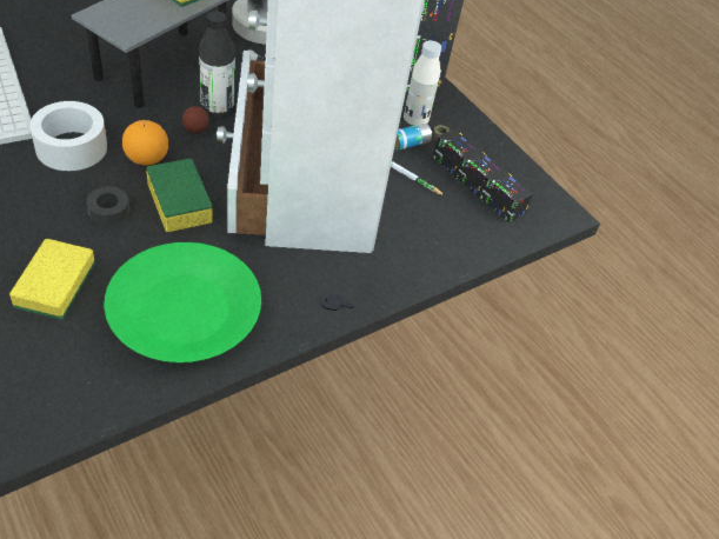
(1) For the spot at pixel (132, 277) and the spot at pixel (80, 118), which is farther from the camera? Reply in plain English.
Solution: The spot at pixel (80, 118), I'd say.
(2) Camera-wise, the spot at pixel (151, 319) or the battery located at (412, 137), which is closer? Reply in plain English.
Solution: Should be the spot at pixel (151, 319).
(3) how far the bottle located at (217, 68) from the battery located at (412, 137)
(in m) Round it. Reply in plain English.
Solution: That's roughly 0.3 meters.
